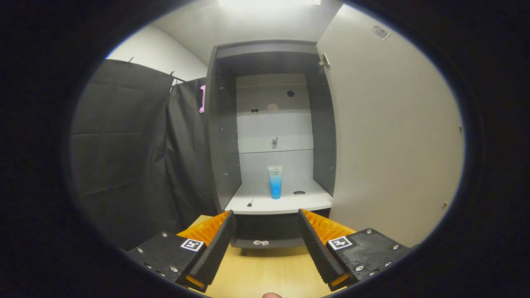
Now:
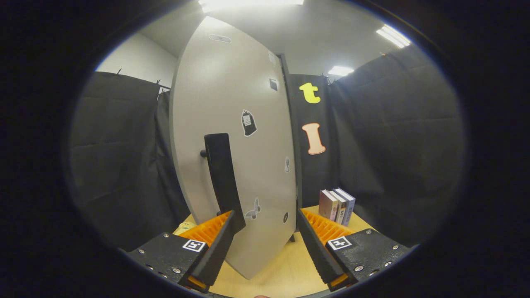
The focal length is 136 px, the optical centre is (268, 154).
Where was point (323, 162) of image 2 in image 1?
hidden
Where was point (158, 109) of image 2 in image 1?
[171, 100]
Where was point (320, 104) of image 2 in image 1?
hidden
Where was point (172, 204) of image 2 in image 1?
[178, 205]
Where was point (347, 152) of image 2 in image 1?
hidden
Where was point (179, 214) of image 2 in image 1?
[186, 215]
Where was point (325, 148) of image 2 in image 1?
hidden
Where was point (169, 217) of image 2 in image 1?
[174, 219]
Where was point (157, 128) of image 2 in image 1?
[169, 120]
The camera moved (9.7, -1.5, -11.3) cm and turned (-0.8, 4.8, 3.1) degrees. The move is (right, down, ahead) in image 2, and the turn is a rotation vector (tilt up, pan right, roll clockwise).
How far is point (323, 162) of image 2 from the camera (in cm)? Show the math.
Match in image 1: hidden, so can't triangulate
Estimated depth: about 110.8 cm
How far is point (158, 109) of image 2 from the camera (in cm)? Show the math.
Match in image 1: (171, 100)
Lens distortion: too large to triangulate
Estimated depth: about 90.8 cm
